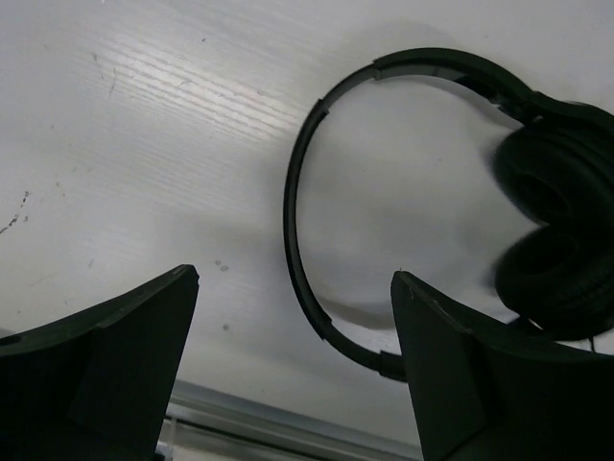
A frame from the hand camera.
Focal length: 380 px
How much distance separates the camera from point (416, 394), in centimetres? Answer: 11.4
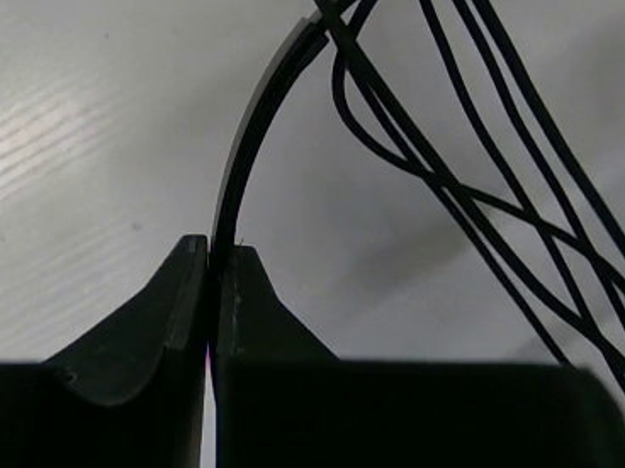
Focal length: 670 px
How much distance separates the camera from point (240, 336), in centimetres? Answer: 9.1
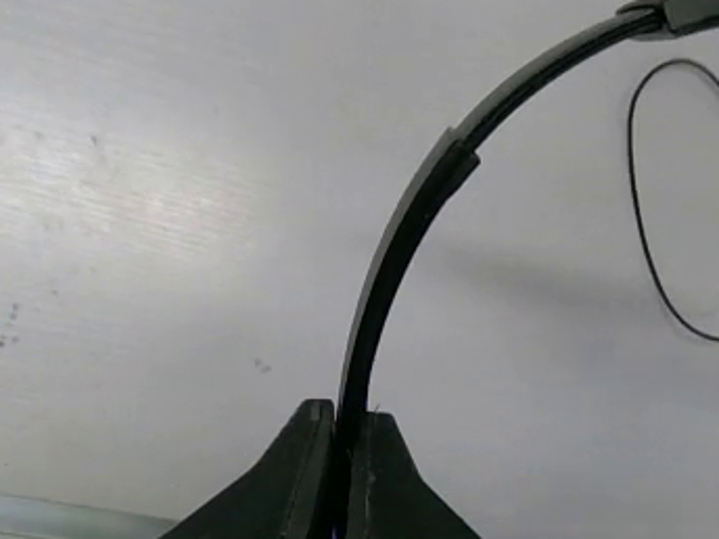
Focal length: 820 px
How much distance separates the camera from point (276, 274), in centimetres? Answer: 40.6
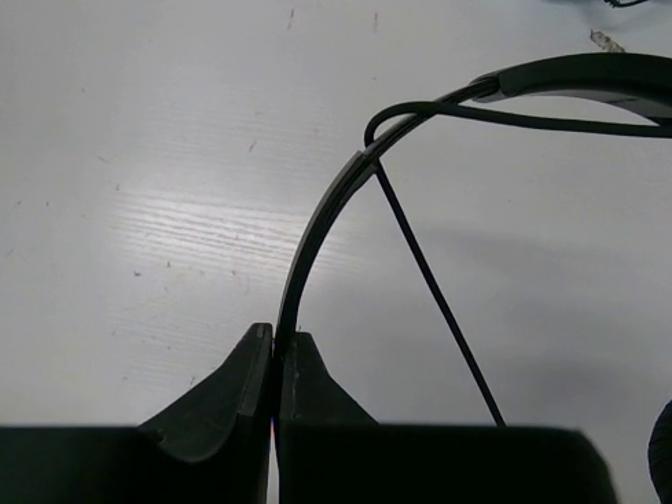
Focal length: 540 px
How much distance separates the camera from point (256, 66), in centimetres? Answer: 41.5
